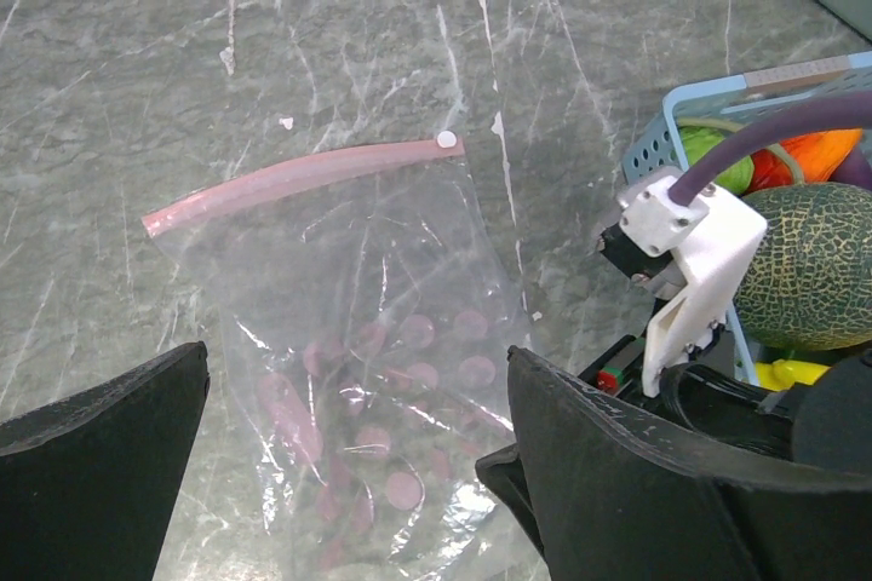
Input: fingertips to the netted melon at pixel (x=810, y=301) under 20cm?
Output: Nope.
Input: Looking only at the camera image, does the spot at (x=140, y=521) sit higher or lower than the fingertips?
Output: Lower.
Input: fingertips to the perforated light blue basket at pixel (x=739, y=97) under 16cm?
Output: Nope.
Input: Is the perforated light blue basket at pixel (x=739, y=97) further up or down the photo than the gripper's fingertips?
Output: Up.
